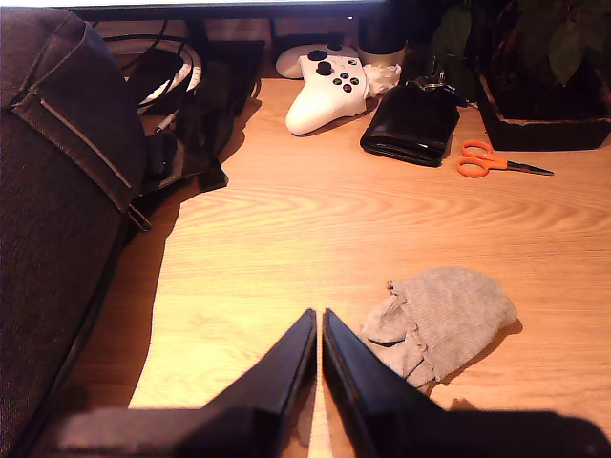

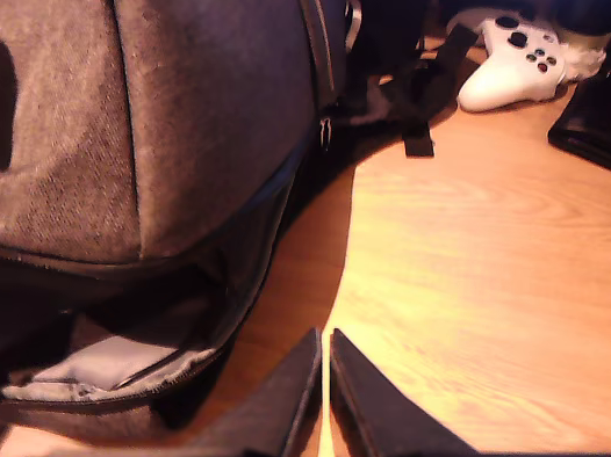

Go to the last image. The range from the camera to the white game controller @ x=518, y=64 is 51cm.
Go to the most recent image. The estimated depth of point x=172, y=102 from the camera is 19cm.
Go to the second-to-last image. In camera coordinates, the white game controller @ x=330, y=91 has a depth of 50cm.
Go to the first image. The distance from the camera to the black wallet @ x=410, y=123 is 47cm.
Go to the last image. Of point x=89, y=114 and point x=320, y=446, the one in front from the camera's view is point x=89, y=114.
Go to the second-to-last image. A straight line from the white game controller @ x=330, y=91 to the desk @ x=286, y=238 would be 19cm long.
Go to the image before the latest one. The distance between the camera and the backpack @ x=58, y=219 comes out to 28cm.
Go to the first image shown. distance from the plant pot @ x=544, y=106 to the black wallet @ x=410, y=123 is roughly 13cm
